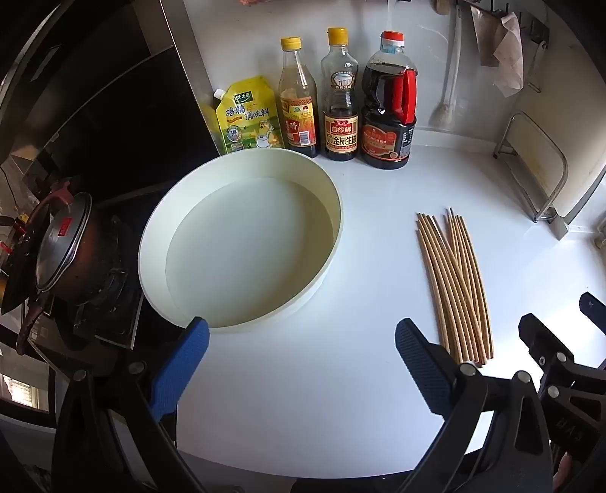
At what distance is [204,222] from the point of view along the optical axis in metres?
0.353

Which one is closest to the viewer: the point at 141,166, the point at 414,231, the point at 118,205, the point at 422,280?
the point at 422,280

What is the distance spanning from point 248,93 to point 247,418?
20.93 inches

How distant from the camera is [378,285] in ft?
0.958

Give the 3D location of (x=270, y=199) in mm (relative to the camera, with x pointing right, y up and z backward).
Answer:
(-50, 87, -357)

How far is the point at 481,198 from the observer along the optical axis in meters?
0.346

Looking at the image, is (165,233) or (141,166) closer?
(165,233)

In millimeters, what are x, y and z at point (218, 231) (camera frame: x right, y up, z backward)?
(-129, 35, -339)

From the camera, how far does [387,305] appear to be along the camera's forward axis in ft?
0.908

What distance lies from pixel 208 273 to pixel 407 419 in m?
0.319

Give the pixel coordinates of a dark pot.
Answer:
[68,250]

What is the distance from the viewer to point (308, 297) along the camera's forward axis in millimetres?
249

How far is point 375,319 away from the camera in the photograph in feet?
0.886

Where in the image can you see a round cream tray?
(335, 231)

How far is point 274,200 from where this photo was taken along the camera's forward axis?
0.355 m

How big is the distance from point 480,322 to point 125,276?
539 millimetres

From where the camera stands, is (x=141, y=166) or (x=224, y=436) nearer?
(x=224, y=436)

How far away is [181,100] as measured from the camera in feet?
0.971

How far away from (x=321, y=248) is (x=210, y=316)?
16.8cm
